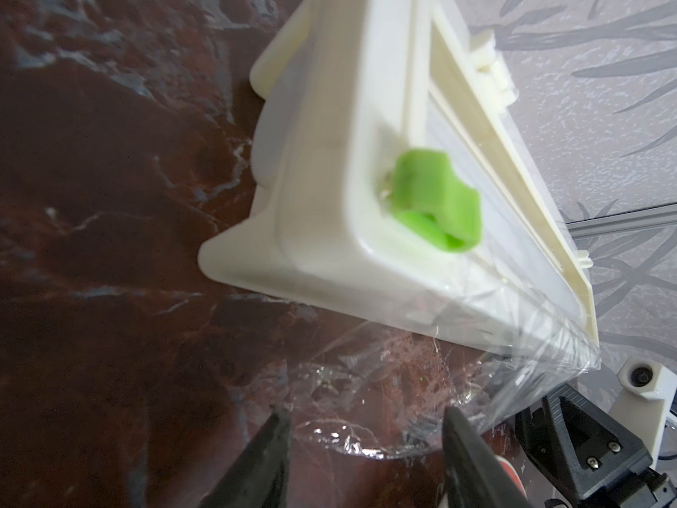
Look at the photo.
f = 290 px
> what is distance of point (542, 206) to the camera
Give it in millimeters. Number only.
159
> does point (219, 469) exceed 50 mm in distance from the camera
Yes
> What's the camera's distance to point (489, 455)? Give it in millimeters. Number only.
69
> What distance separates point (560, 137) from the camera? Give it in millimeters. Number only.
454
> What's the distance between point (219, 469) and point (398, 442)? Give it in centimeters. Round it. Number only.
10
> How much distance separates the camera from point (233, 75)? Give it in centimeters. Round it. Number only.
12
